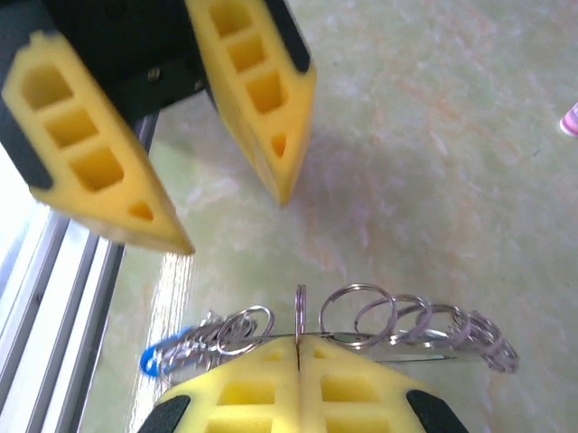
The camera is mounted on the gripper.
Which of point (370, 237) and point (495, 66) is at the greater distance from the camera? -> Farther: point (495, 66)
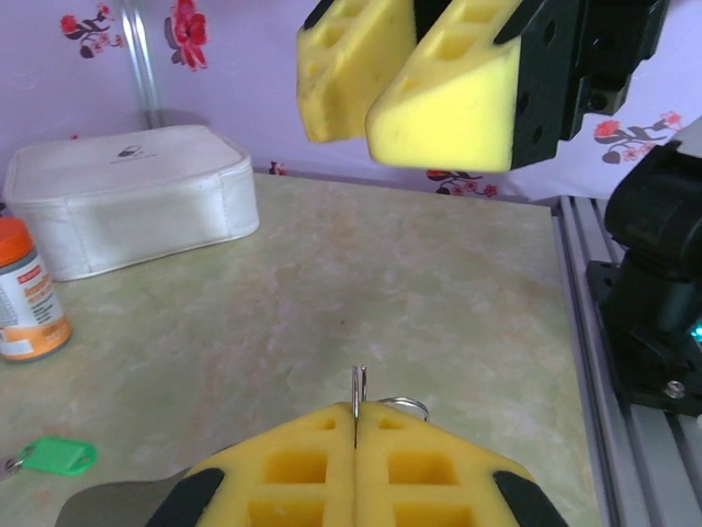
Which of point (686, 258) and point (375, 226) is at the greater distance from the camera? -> Farther: point (375, 226)
